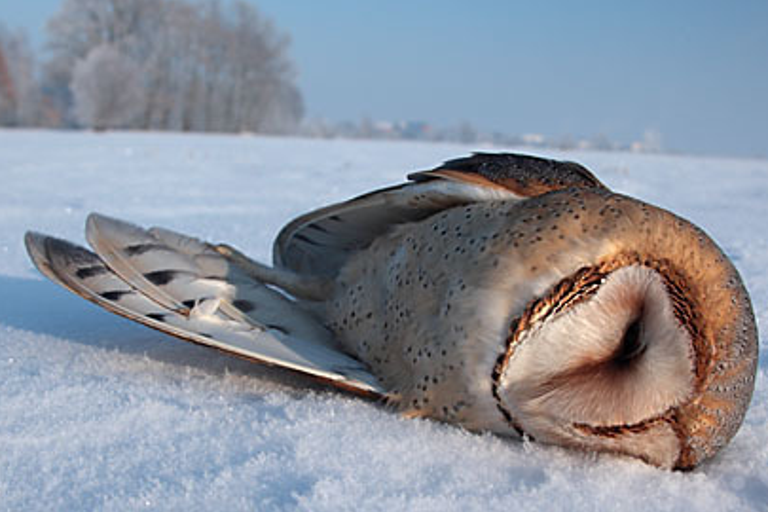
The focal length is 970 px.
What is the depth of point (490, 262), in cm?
36.8
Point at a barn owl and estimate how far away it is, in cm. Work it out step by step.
Pixel: (469, 308)
Edges: (31, 251), (753, 342)
Span in pixels = √((753 − 31)² + (342 − 251)²) = 728 px
Real span ≈ 28.0 cm
Depth = focal length × real span / span in pixels = 970 × 28.0 / 728 = 37.3 cm
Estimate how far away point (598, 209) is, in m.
0.36
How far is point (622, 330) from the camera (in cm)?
35.5
